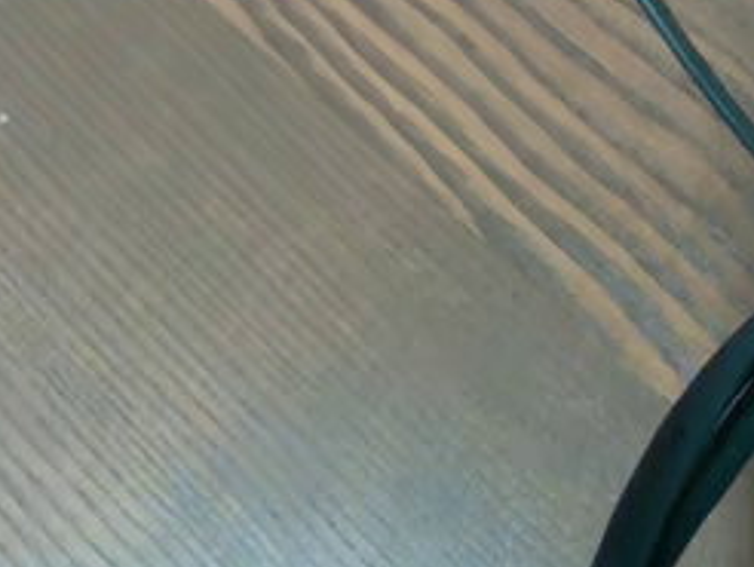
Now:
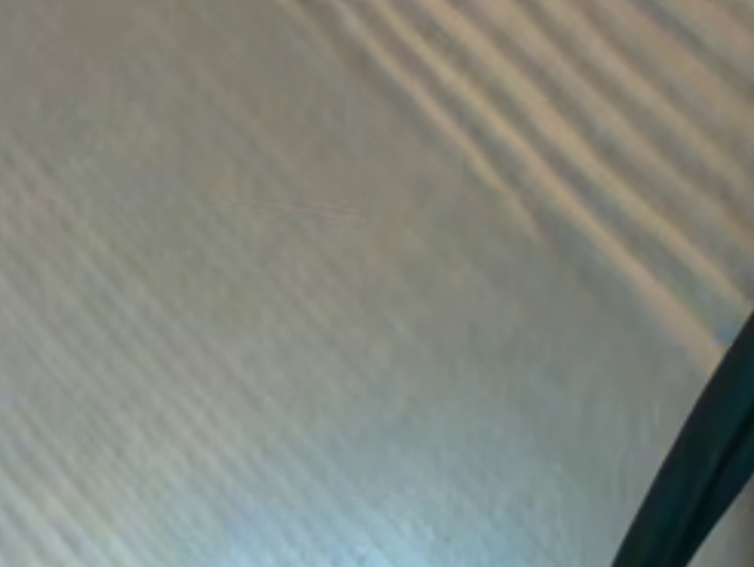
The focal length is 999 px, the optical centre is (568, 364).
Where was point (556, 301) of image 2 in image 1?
[493, 282]
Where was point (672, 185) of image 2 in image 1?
[586, 186]
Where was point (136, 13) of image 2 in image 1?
[135, 56]
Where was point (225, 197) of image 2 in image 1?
[214, 205]
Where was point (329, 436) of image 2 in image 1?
[307, 399]
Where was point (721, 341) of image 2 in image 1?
[630, 310]
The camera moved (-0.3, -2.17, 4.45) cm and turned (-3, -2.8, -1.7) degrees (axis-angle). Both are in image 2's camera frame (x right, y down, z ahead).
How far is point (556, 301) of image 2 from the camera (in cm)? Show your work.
Match in image 1: (493, 282)
Lens distortion: small
Without the rotation = (493, 282) rotated by (3, 2.8, 1.7) degrees = (545, 228)
Parallax in y = 228 − 301 = -73 px
Pixels from centre = 228 − 364 = -136 px
Depth = (focal length × move down − pixels from centre × move ahead) ÷ parallax = (999 × (-2.17) − (-136) × 4.45) ÷ (-73) = (-2167.83 − (-605.2)) ÷ (-73) = -1562.63 ÷ (-73) = 21.4 cm
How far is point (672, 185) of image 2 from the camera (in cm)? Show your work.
Match in image 1: (586, 186)
Lens distortion: small
Without the rotation = (586, 186) rotated by (3, 2.8, 1.7) degrees = (642, 132)
Parallax in y = 132 − 185 = -53 px
Pixels from centre = 132 − 364 = -232 px
Depth = (focal length × move down − pixels from centre × move ahead) ÷ parallax = (999 × (-2.17) − (-232) × 4.45) ÷ (-53) = (-2167.83 − (-1032.4)) ÷ (-53) = -1135.43 ÷ (-53) = 21.4 cm
